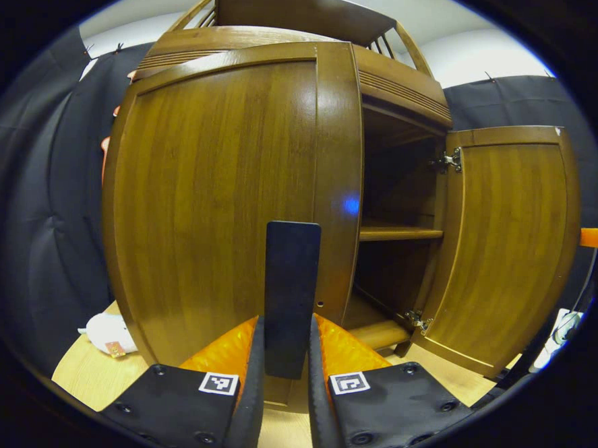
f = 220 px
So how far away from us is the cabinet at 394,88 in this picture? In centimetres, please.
26.9 centimeters
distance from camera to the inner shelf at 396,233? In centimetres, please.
30.4 centimeters
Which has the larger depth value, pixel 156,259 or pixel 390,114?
pixel 390,114
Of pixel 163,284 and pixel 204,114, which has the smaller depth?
pixel 204,114
